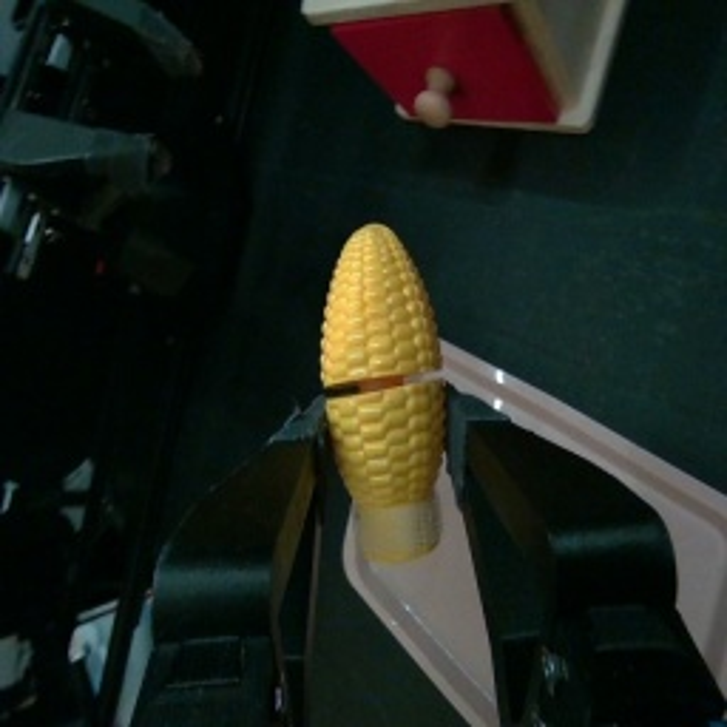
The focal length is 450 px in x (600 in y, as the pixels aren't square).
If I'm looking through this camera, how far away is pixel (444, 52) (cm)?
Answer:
approx. 25 centimetres
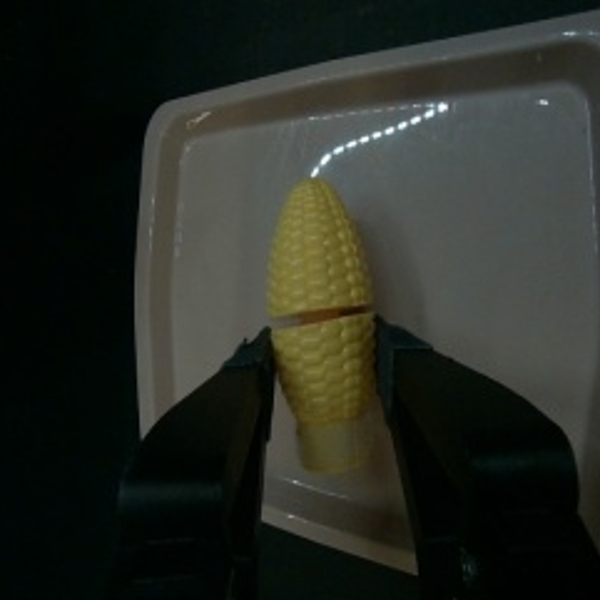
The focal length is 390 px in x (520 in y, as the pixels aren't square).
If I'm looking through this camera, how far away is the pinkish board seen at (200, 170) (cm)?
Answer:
approx. 20 centimetres
